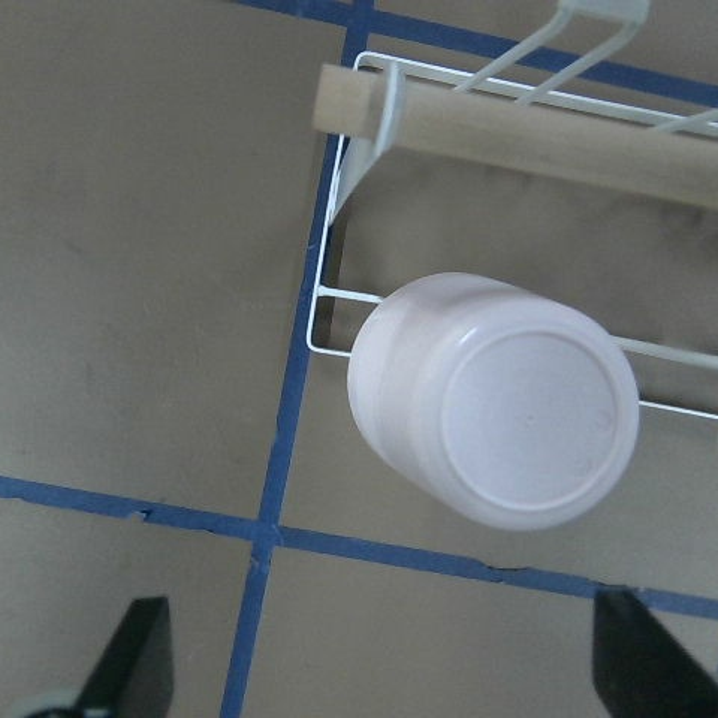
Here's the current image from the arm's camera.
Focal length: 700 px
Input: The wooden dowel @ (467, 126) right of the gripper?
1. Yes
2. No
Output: 1
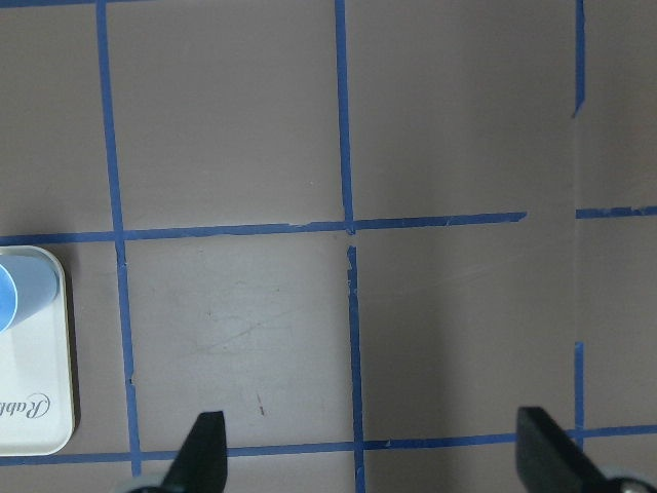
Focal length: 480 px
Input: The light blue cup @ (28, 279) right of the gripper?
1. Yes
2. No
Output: 2
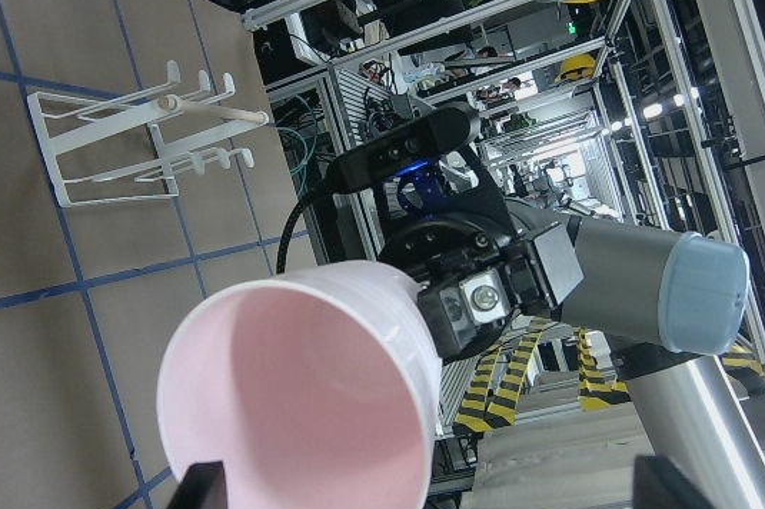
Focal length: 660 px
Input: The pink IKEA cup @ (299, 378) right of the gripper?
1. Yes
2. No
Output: 2
